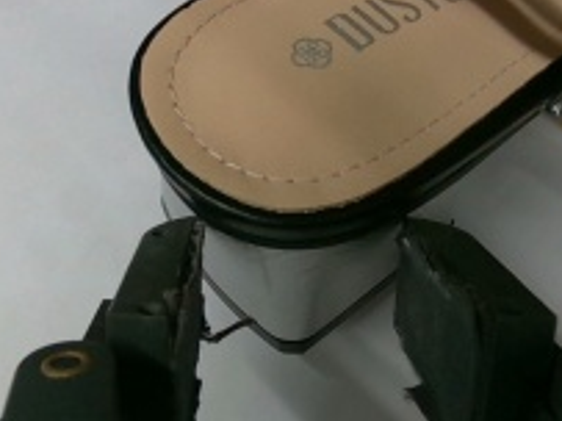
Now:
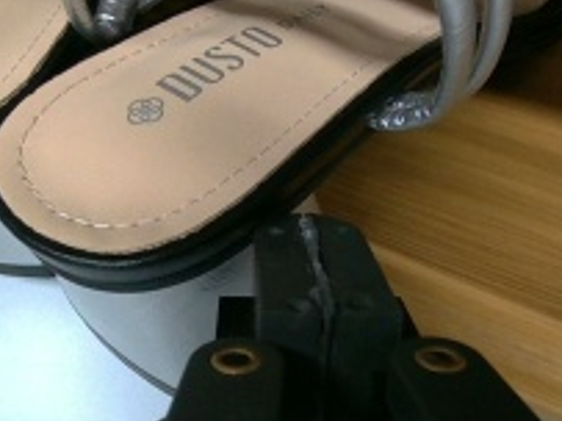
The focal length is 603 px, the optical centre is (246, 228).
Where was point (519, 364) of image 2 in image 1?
out of view
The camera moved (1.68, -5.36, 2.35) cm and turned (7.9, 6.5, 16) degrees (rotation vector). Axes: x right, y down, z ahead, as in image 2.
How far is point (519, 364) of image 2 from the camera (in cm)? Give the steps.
Same point in image 1: out of view, so can't triangulate
Depth by eye ~ 12.9 cm
